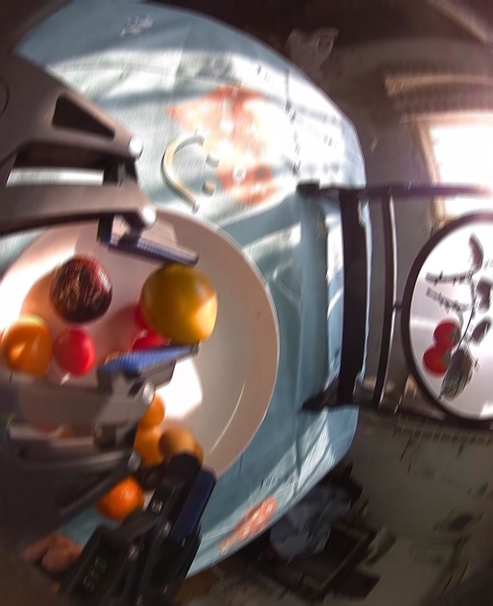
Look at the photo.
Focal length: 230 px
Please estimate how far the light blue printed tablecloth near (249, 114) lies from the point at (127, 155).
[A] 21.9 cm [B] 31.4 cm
A

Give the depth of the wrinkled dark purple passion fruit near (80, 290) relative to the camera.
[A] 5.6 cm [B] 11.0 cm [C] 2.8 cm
B

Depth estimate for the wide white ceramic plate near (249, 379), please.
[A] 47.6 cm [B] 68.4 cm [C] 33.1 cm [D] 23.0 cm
D

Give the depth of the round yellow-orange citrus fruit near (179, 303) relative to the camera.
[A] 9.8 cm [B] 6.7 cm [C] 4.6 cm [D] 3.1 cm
A

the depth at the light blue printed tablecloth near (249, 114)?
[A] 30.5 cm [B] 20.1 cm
B

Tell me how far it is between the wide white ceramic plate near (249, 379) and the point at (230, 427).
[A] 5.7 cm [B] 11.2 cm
A

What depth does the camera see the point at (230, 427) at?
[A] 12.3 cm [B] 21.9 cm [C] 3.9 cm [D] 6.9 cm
B

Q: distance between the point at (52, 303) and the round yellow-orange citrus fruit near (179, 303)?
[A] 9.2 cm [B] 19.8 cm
A

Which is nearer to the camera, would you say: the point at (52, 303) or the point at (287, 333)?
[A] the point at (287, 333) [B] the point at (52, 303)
B

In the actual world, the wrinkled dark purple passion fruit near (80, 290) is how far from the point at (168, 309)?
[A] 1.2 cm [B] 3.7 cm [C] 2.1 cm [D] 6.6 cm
D

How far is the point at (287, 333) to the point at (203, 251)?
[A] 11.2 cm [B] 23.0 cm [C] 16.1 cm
C

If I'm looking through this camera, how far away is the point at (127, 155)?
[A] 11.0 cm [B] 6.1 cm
B

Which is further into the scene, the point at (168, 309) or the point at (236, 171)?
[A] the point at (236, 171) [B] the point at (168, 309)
A

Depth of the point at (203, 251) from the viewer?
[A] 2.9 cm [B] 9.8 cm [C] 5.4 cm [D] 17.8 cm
D

